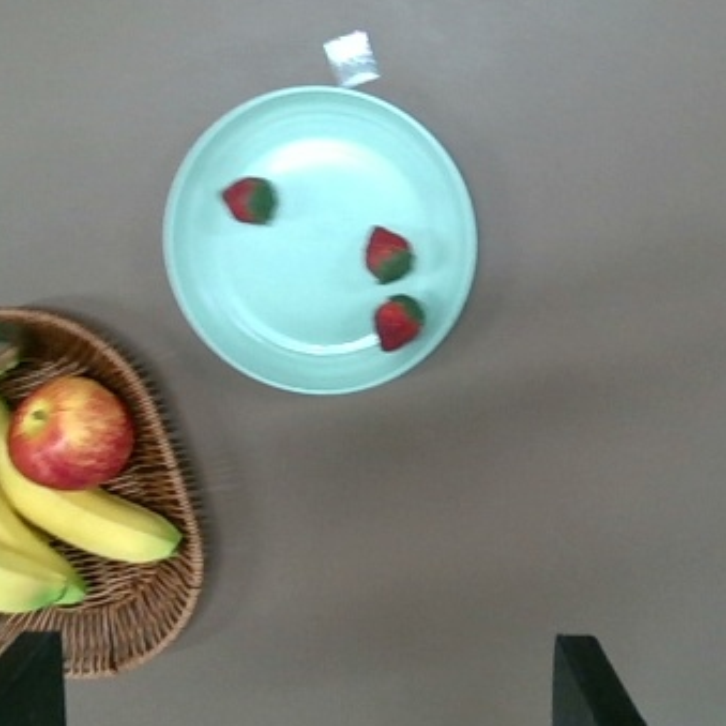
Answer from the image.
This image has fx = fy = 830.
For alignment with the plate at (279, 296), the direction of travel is left.
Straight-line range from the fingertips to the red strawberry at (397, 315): 0.372 meters.
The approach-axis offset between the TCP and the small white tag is 0.380 meters.
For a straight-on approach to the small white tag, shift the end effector 0.001 meters to the right and 0.211 meters up.
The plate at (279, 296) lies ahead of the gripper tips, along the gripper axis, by 0.401 meters.
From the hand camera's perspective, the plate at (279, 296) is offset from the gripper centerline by 0.054 meters up.
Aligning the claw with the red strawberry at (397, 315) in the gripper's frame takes 0.030 meters to the right and 0.044 meters up.
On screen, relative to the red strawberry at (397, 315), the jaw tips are lower.
